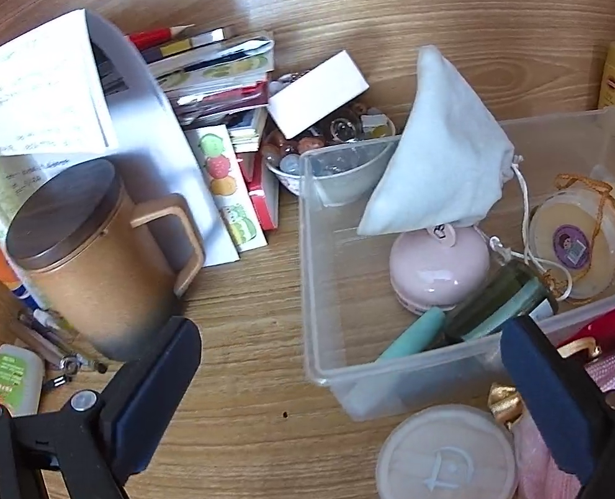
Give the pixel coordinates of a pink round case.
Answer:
(439, 269)

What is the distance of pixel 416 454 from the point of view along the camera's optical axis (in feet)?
0.49

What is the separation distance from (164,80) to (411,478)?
0.883 ft

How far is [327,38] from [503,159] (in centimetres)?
19.3

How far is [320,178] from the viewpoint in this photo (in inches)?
10.32

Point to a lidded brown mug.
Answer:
(98, 260)

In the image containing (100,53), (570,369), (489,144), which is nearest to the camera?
(570,369)

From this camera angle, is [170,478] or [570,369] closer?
[570,369]

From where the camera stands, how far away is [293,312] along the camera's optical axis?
0.838 feet

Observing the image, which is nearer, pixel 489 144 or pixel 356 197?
pixel 489 144

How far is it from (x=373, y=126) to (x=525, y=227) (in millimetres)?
140

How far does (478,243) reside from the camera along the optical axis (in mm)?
209

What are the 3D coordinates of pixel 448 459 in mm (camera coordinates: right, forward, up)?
(59, 142, -95)

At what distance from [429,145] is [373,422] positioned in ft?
0.49

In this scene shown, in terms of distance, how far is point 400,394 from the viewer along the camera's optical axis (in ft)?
0.54

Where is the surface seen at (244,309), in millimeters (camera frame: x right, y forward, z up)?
(-44, 265, -43)

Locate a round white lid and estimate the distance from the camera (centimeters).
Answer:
(445, 471), 13.9 centimeters

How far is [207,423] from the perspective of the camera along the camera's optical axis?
20.9 centimetres

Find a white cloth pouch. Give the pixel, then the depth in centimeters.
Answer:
(439, 149), 17.2 centimeters

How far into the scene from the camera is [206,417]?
0.21 m

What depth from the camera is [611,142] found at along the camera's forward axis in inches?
8.98
